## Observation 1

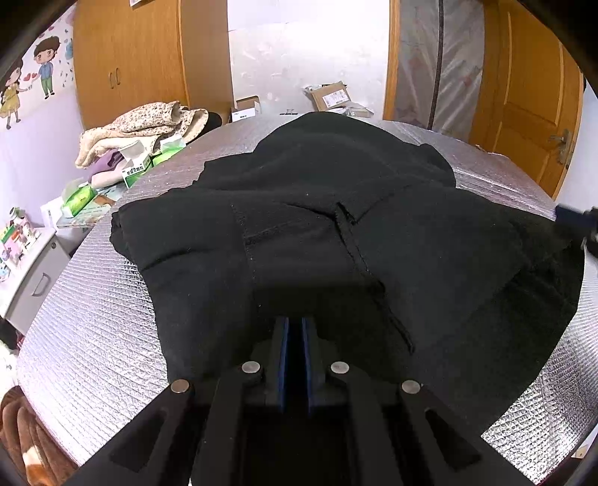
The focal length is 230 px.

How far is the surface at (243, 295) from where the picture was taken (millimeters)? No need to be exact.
125mm
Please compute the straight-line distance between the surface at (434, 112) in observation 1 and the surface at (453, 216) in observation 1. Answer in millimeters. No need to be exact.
1777mm
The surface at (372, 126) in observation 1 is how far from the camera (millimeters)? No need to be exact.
223mm
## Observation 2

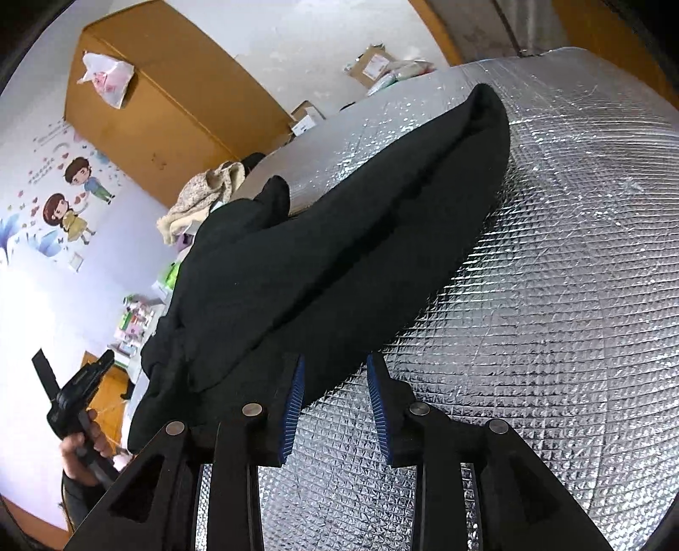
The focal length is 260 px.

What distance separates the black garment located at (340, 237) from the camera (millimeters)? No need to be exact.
166mm
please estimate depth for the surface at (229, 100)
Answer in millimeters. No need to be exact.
959mm
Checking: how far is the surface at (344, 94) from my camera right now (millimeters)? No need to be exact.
1115mm
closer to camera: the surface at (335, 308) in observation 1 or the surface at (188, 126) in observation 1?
The surface at (335, 308) in observation 1
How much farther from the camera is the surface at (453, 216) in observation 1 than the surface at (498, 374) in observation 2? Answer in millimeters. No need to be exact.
41mm
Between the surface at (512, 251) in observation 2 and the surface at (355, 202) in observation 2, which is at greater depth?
The surface at (355, 202) in observation 2
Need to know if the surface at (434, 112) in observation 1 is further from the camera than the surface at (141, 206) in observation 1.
Yes
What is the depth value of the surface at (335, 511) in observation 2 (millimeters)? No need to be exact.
103mm
